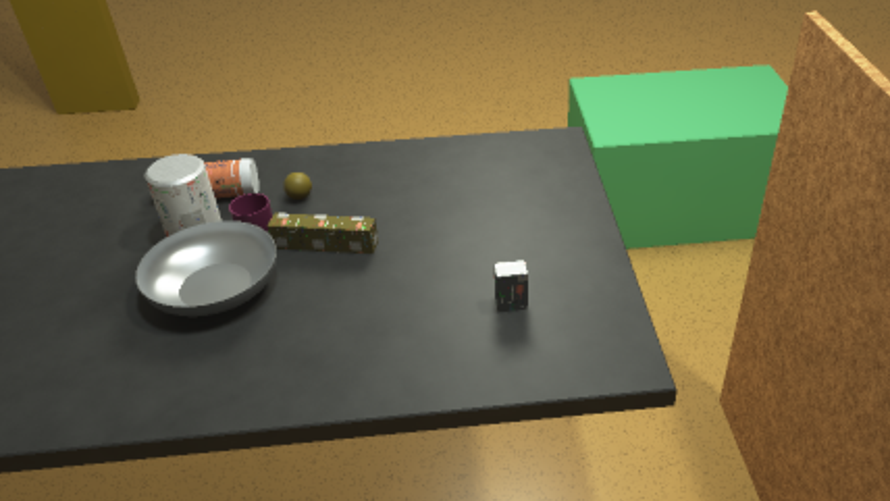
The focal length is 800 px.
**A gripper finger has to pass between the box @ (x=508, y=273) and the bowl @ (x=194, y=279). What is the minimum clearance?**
27.4 cm

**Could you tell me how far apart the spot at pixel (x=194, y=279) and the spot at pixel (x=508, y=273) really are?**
41.2 cm

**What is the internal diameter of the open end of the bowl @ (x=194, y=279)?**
16.5 cm

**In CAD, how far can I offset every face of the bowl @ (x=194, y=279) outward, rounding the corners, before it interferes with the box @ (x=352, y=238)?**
1.1 cm

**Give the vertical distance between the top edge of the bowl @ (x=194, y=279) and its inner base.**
4.0 cm

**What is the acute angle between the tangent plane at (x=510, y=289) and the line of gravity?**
0 deg

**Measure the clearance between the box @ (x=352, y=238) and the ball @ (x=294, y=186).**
7.3 cm

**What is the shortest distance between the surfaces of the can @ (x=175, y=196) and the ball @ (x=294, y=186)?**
9.6 cm

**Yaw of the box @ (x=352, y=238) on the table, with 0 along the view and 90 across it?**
77 deg

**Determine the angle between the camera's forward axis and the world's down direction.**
52 deg

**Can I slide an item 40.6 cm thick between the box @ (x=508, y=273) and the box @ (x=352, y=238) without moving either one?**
no

